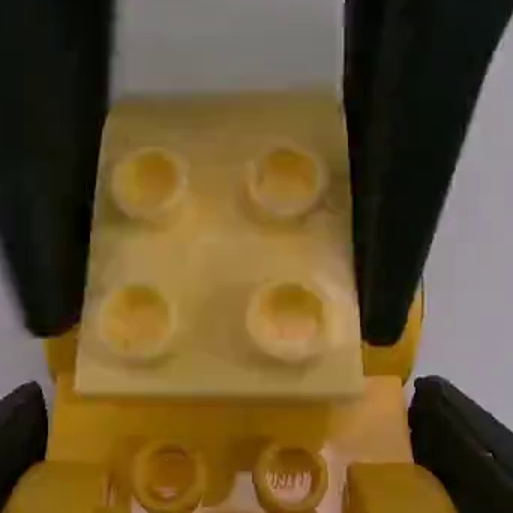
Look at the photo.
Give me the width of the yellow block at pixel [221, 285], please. 3.5 cm.
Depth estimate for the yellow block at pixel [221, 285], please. 7.7 cm.
